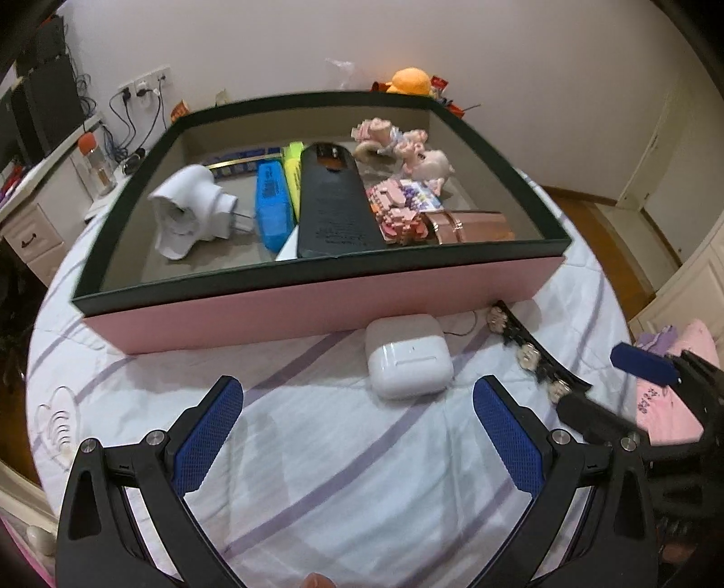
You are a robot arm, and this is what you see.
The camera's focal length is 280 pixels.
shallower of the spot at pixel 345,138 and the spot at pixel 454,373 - The spot at pixel 454,373
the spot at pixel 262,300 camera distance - 11.3 centimetres
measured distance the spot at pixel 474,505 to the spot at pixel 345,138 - 32.6 centimetres
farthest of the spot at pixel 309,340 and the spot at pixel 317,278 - The spot at pixel 309,340
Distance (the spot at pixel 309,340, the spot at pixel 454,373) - 8.0 centimetres
